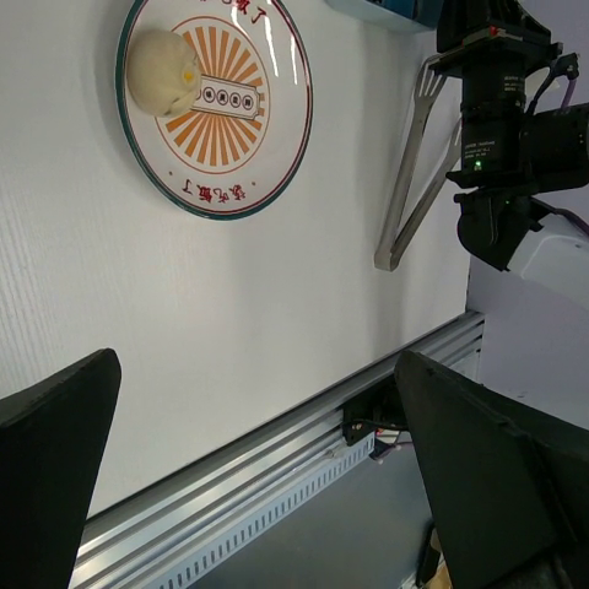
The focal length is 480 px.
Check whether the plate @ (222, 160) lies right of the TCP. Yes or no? no
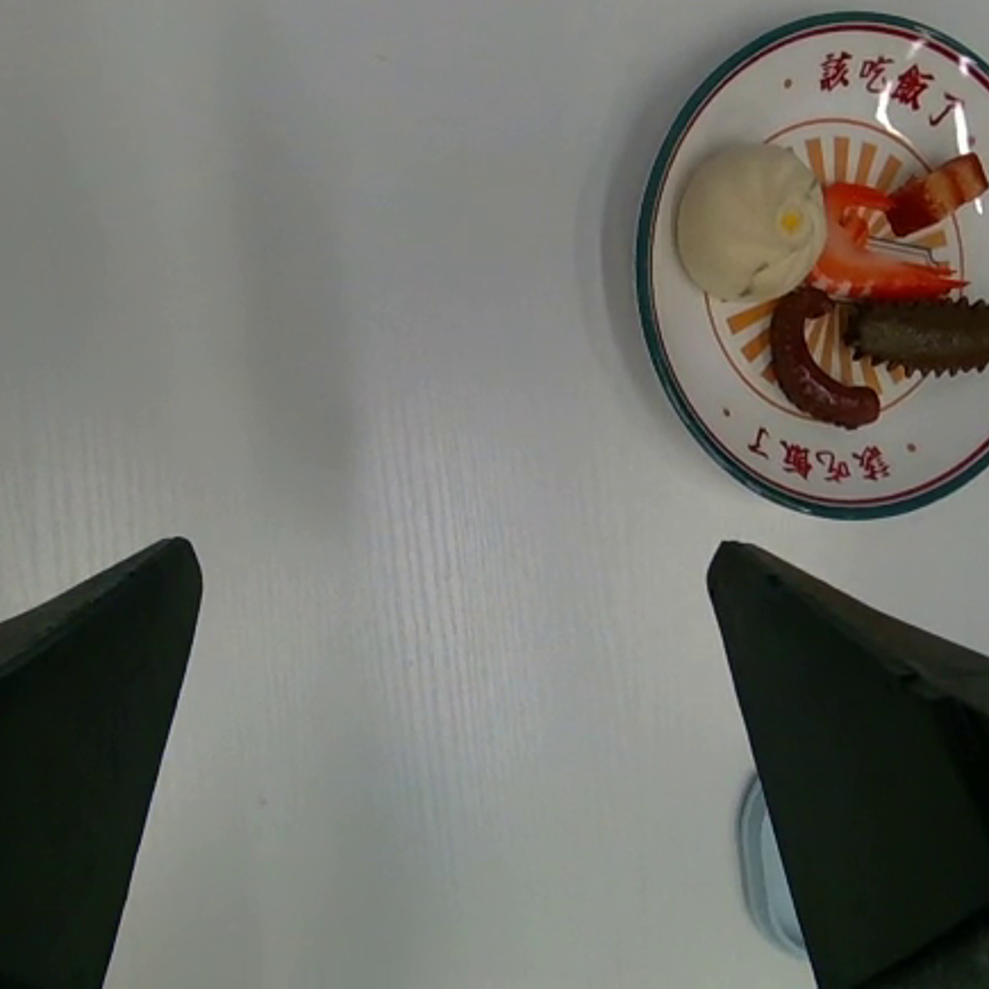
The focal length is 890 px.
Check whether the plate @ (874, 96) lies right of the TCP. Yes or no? yes
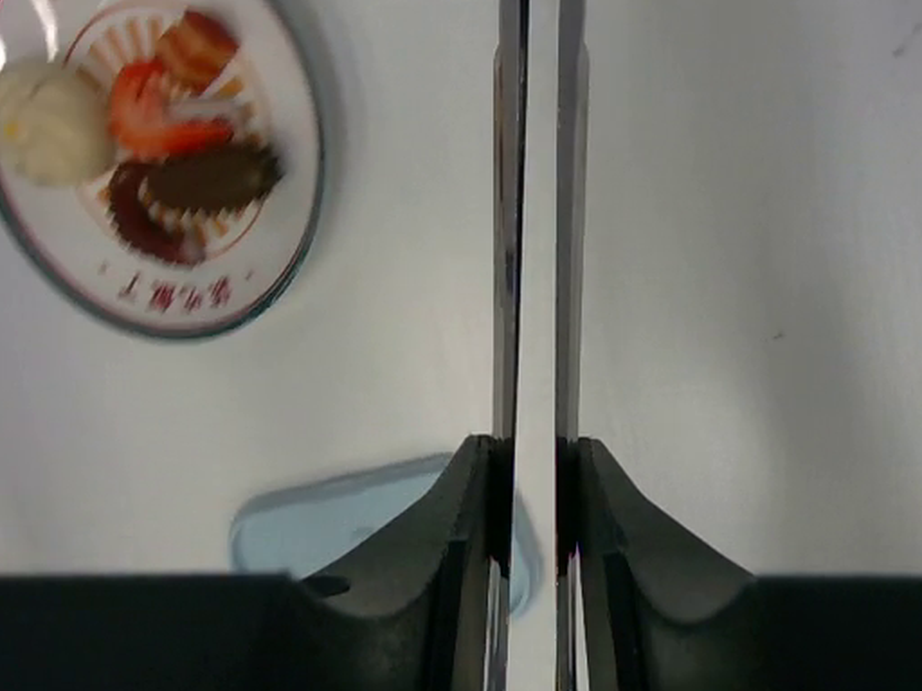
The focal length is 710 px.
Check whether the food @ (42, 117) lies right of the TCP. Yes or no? no
